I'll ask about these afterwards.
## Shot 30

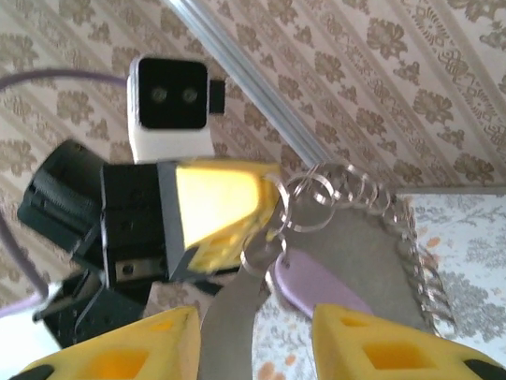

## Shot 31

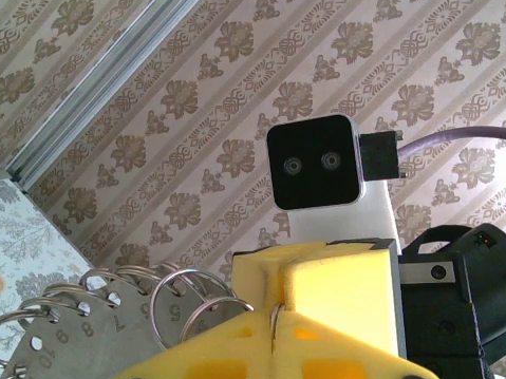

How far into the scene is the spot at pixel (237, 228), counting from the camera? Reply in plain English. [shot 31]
Roughly 722mm.
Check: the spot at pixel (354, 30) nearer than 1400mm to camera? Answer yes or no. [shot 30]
Yes.
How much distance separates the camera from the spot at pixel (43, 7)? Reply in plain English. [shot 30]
Estimated at 682mm.
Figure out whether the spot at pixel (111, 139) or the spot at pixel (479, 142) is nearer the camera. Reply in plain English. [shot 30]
I'd say the spot at pixel (479, 142).
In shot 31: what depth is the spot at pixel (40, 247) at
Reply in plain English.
Estimated at 631mm.
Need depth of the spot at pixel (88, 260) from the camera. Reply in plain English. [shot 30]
About 266mm from the camera.
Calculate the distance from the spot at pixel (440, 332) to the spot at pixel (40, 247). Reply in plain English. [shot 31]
I get 619mm.
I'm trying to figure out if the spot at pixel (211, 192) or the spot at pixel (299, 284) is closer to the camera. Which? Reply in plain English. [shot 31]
Closer: the spot at pixel (299, 284)
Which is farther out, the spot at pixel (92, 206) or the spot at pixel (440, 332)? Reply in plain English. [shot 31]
The spot at pixel (92, 206), I'd say.
